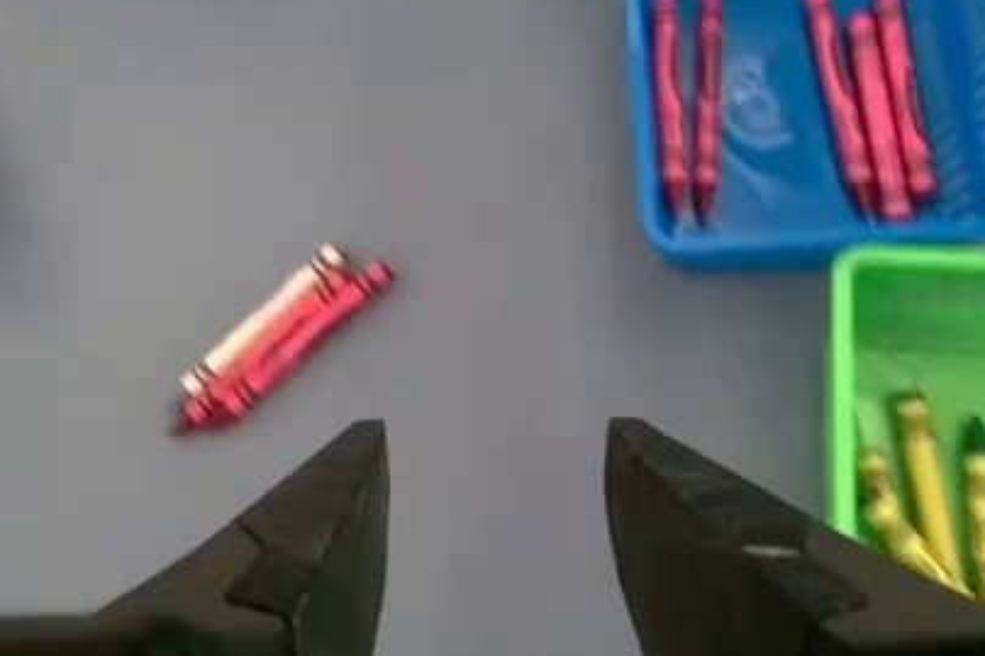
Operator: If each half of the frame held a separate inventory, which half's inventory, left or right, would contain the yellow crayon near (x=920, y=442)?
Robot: right
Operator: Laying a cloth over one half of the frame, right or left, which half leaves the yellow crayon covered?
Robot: right
